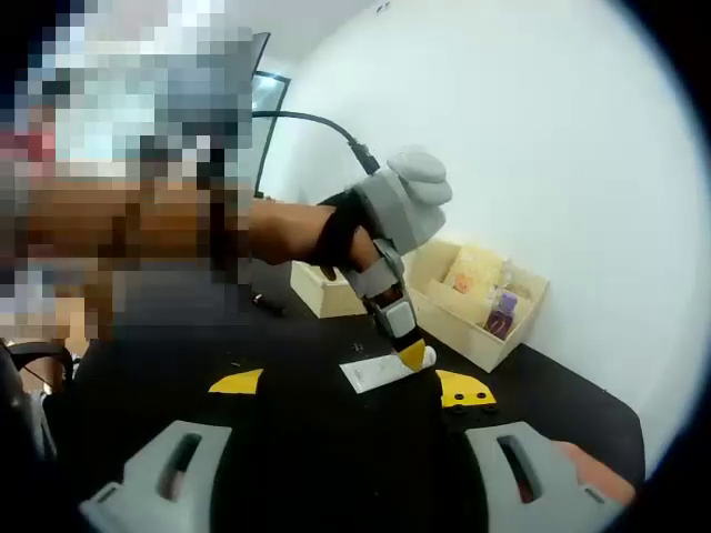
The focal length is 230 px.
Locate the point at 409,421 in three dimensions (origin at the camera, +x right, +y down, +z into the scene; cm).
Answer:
(5.2, 14.6, 18.1)

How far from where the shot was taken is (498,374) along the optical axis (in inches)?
10.81

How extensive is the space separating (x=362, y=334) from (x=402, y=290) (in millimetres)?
173

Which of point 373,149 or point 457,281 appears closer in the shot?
point 457,281

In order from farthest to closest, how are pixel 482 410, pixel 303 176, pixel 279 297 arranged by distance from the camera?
pixel 303 176 > pixel 279 297 > pixel 482 410

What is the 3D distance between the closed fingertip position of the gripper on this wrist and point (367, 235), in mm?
87

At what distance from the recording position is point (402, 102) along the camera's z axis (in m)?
0.703

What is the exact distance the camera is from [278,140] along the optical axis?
1.982 metres

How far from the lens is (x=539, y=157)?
1.172 feet

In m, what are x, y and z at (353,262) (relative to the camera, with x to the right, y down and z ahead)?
(0.000, -0.002, 0.168)

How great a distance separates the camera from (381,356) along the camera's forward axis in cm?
27.3

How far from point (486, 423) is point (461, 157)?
0.635 meters

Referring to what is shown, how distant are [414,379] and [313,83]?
2.017 m

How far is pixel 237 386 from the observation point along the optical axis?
0.077 metres

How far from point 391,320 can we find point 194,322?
0.767ft

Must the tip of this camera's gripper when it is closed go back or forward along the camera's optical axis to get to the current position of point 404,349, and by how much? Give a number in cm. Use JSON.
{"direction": "forward", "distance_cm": 6.9}

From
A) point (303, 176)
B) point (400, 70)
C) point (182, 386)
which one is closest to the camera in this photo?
point (182, 386)

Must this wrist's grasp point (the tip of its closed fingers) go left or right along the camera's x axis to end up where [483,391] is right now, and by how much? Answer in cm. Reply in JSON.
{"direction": "right", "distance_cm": 4.6}

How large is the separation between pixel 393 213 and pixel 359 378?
16.9 cm

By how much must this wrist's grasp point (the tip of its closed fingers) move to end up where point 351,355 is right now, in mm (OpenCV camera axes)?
(-13, 54, 143)

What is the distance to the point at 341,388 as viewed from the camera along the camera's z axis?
0.697 feet

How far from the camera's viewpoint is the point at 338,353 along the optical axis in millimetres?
268

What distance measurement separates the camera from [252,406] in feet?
0.214

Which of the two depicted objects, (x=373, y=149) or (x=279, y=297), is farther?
(x=373, y=149)

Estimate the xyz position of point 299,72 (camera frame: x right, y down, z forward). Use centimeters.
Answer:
(-56.8, -203.7, 180.7)

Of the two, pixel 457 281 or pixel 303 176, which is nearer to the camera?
pixel 457 281

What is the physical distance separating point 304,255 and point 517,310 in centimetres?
39.3
